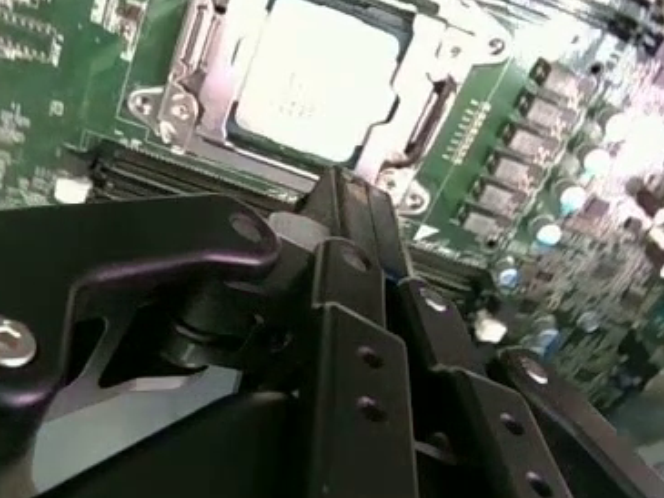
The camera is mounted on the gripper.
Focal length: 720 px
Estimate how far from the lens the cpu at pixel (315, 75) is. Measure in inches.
Around 8.5 in.

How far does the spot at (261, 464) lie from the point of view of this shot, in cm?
Depth: 8.0 cm.

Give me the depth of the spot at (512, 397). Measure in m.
That's 0.104 m.

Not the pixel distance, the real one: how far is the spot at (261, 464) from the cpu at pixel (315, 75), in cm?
Straight line: 15.6 cm.

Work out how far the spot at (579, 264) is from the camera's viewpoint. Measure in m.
Looks like 0.263 m.

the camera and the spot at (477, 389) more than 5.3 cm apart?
Yes

